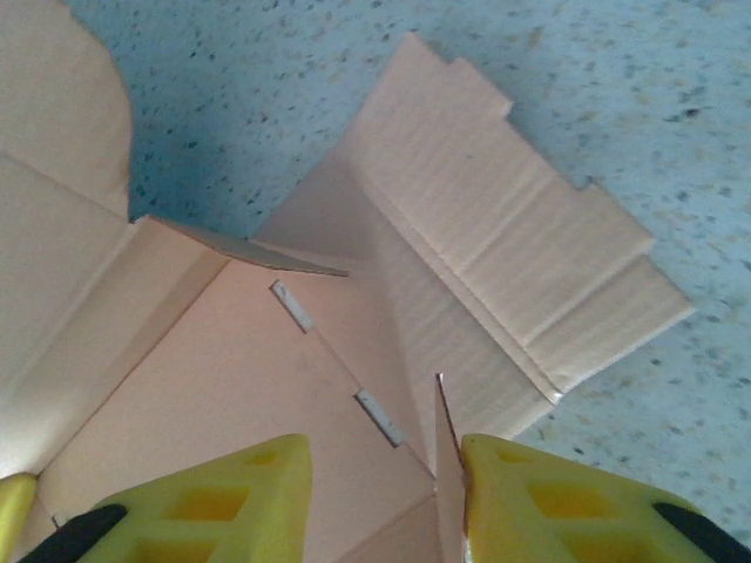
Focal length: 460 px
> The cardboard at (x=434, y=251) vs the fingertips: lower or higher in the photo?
The cardboard at (x=434, y=251) is higher in the photo.
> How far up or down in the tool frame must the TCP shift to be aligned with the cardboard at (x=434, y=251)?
Go 2.2 cm up.
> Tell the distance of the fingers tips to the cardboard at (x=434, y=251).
Distance is 6.3 cm.
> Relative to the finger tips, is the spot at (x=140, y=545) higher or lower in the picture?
The spot at (x=140, y=545) is lower in the picture.
